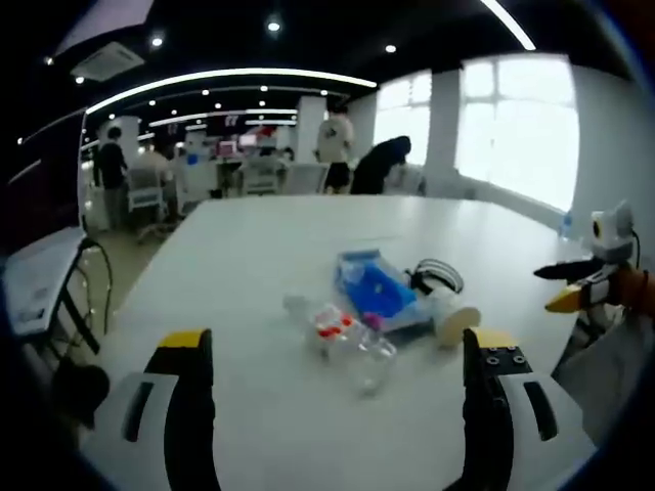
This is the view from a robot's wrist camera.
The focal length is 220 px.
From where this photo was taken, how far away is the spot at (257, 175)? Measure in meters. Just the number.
2.829
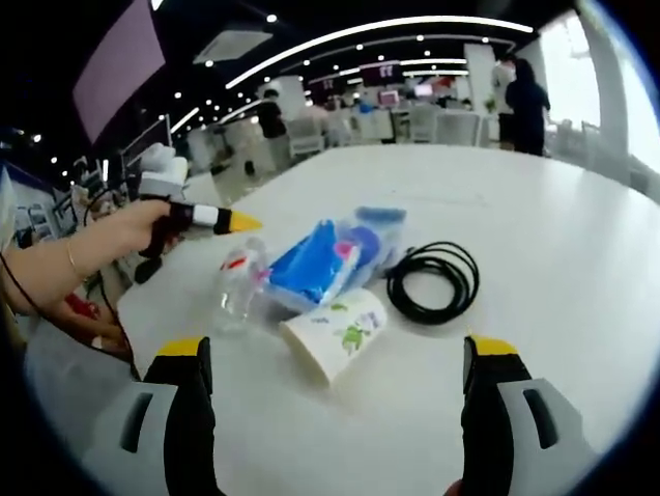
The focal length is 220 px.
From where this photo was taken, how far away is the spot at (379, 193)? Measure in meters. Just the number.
0.484
